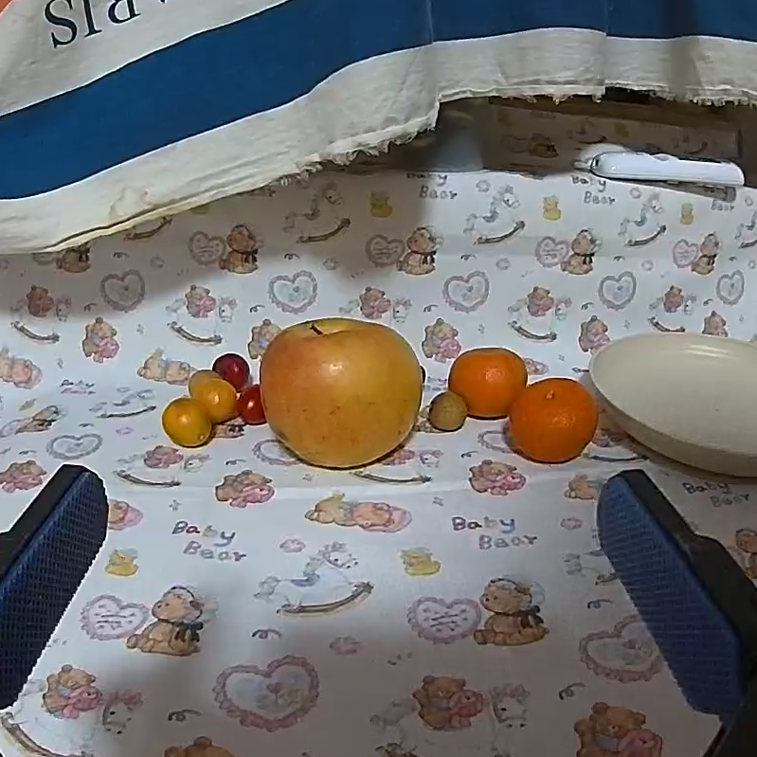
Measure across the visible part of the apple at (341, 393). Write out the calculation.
Real size ≈ 8.5 cm
Opposite edges: (261, 393), (422, 393)
Size in the image = 422 − 261 = 161 px
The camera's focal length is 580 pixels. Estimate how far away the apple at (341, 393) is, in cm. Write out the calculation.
Distance = focal length × real size ÷ size in the image = 580 × 8.5 ÷ 161 = 30.6 cm
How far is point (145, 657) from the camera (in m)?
0.177
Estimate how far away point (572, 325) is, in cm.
45.4
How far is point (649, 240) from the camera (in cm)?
43.8
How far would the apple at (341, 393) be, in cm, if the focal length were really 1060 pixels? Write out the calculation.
Distance = focal length × real size ÷ size in the image = 1060 × 8.5 ÷ 161 = 56.0 cm
